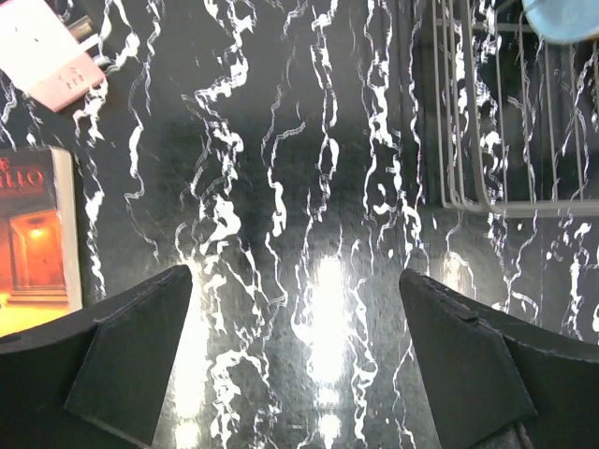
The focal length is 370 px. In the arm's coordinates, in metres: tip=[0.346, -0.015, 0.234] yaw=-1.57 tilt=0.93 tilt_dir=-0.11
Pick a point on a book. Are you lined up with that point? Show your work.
Book: pixel (40, 278)
Going straight down, the gripper lands at: (266, 259)
Error right in the image: about -0.201 m
Error up in the image: about -0.017 m
Image right, in the arm's axes = (cos(yaw), sin(yaw)) = (cos(-1.57), sin(-1.57)) = (0.001, -1.000)
Image up, in the arm's axes = (-sin(yaw), cos(yaw)) = (1.000, 0.001)
Move = error right * image right + error up * image up = -0.201 * (0.001, -1.000) + (-0.017) * (1.000, 0.001) = (-0.017, 0.201) m
Target = tip + move = (0.346, -0.015) + (-0.017, 0.201) = (0.329, 0.186) m
Length of the move = sqrt((-0.017)^2 + 0.201^2) = 0.202 m
Lined up (within 0.02 m)? 0.202 >= 0.02, so no
